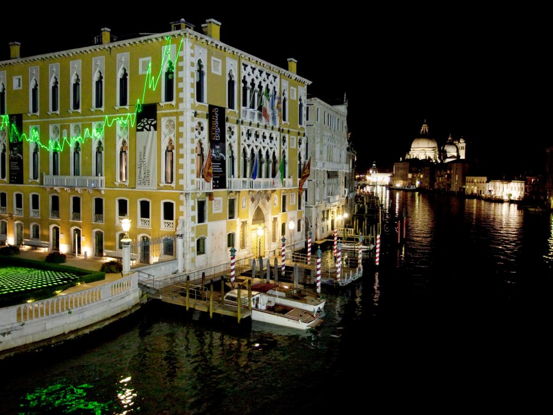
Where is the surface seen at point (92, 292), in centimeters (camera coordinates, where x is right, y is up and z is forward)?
(-773, -359, 2039)

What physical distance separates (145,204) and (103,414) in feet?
49.0

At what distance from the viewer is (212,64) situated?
27.9 metres

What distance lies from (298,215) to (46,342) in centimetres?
2453

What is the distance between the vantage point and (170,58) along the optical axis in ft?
85.8

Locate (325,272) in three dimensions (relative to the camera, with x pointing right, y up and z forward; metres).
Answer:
(3.11, -4.14, 31.33)

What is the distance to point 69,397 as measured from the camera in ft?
49.5

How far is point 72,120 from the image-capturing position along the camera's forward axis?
30.1 metres

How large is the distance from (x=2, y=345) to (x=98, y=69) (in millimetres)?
17573

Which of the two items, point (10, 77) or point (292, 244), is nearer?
point (10, 77)

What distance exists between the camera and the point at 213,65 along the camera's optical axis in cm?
2792

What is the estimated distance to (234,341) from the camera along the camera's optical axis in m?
20.3

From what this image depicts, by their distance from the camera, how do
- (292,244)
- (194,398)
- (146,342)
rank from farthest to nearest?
(292,244), (146,342), (194,398)

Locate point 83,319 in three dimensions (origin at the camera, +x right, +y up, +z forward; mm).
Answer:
(-7864, -4538, 19742)

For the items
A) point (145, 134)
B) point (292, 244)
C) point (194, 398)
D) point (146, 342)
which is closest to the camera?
point (194, 398)

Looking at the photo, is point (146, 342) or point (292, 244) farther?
point (292, 244)

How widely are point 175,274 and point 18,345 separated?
9644mm

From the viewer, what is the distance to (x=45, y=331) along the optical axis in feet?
59.7

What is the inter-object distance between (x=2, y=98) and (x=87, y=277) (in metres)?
17.6

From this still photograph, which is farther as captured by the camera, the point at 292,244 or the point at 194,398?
the point at 292,244

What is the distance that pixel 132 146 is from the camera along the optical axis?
28.0 meters

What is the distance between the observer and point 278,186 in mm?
35103

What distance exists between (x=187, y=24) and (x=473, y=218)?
2490 inches
